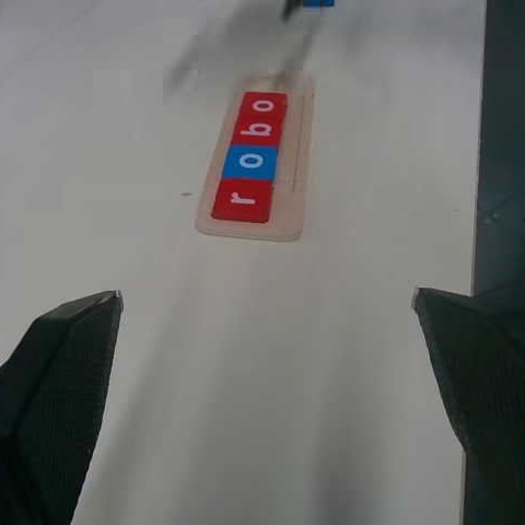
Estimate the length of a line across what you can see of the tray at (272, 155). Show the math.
Real size ≈ 6.1 cm
Endpoints: (215, 151), (307, 159)
Size in the image = √((307 - 215)² + (159 - 151)²) = 92 px
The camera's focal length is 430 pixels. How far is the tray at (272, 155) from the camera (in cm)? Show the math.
Distance from the camera = focal length · real size / size in the image = 430 · 6.1 / 92 = 28.5 cm
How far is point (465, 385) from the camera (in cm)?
8.3
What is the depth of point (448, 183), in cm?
25.6
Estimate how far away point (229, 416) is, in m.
0.181
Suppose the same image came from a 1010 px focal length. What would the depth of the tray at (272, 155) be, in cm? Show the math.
Distance from the camera = focal length · real size / size in the image = 1010 · 6.1 / 92 = 67.0 cm
